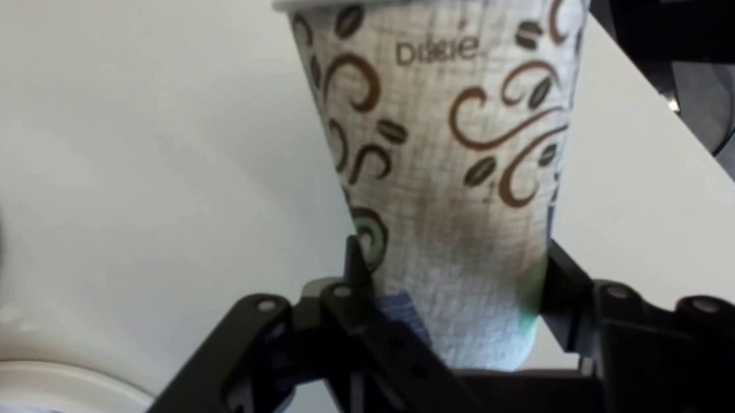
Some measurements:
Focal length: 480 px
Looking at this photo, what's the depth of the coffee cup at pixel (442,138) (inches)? ~4.5 in
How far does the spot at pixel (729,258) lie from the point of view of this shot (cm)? ~28.1 cm
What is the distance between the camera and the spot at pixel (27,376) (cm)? ~27.2 cm
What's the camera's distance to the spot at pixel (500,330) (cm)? ~15.1 cm
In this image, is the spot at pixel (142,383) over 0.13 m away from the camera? Yes
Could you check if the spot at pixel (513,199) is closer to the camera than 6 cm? No
